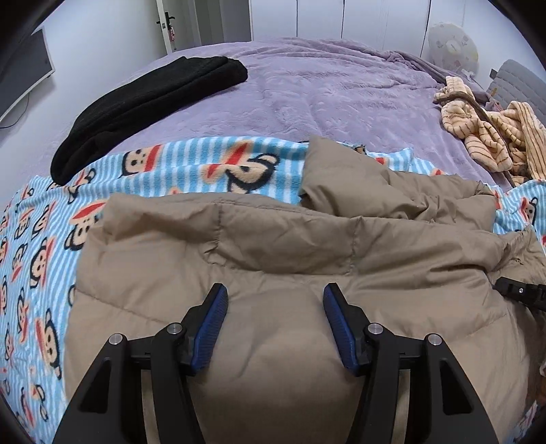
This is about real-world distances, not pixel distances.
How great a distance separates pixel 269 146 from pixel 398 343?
0.22 metres

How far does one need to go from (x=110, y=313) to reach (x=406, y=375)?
0.16 metres

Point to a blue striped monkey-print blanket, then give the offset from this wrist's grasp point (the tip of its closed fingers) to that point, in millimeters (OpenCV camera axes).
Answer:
[191, 167], offset (-91, -106, 80)

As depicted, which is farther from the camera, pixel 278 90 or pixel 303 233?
pixel 278 90

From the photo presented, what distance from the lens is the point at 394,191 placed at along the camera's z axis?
0.14 metres

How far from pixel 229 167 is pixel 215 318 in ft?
0.53

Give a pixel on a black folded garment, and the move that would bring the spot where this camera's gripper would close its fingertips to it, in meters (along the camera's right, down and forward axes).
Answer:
[147, 106], offset (-0.239, -0.271, 0.156)

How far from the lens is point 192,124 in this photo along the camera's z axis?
0.971ft

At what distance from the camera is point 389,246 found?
10.8cm

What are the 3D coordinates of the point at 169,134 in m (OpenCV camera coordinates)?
(-0.174, -0.161, 0.286)

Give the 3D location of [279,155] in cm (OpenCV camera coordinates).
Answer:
(0.5, -8.6, 22.4)

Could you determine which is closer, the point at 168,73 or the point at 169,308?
the point at 169,308

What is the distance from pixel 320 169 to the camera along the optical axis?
0.15m

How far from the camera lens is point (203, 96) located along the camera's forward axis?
0.35 metres

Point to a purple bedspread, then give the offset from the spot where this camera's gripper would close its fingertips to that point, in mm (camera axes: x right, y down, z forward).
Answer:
(307,89), offset (67, -328, 224)

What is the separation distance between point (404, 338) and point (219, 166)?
21.2cm

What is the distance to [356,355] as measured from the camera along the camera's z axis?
0.06m

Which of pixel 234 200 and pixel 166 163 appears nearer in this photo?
pixel 234 200

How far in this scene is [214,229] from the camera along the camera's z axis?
0.12 m

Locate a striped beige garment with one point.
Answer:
[491, 133]

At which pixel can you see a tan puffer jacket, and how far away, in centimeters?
[280, 260], 12.4 centimeters

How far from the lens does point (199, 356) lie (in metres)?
0.06
